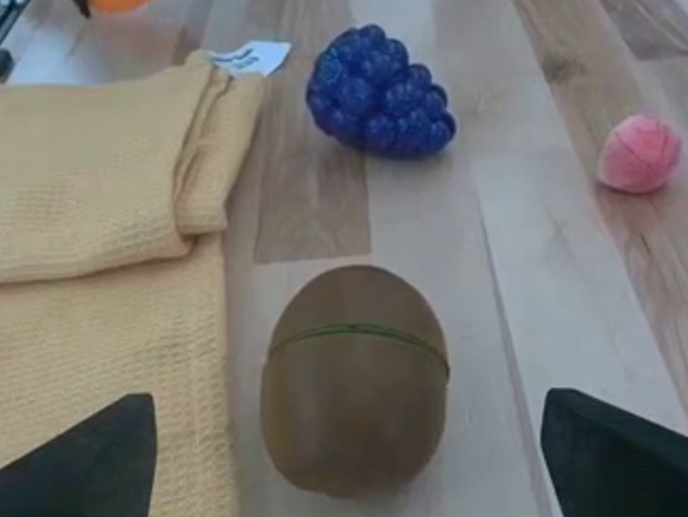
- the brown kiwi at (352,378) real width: 49 millimetres
